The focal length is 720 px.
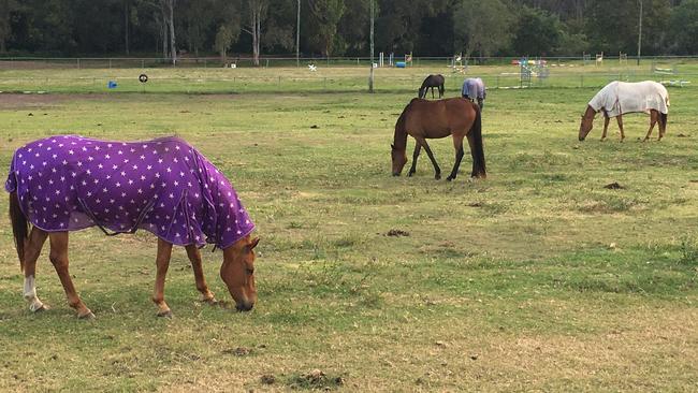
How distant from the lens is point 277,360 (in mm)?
5082

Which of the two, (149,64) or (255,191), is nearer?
(255,191)

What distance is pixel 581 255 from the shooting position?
775 cm

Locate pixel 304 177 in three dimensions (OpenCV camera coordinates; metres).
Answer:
(-0.80, -0.34, 12.88)

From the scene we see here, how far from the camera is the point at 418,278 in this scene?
6.96 meters

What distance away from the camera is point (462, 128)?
12297 millimetres

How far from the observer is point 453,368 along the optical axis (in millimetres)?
4902

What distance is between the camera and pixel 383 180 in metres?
12.6

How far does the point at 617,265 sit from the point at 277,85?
39.0 metres

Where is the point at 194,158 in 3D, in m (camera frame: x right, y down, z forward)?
(-1.24, -0.31, 5.77)

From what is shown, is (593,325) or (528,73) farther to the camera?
(528,73)

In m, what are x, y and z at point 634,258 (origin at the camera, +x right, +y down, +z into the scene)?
(3.00, 0.65, 7.54)

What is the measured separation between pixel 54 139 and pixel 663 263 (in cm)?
593

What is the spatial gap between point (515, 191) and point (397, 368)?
703 cm

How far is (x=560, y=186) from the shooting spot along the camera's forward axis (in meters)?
11.7

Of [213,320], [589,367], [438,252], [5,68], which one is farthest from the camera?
[5,68]

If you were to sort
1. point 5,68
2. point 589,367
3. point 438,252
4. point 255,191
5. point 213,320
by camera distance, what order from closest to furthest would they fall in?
point 589,367
point 213,320
point 438,252
point 255,191
point 5,68

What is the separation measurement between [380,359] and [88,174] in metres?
2.70

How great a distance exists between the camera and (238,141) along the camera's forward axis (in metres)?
18.1

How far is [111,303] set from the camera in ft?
20.6

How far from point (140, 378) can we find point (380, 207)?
6044mm

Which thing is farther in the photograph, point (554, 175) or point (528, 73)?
point (528, 73)

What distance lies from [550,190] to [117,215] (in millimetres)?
7604
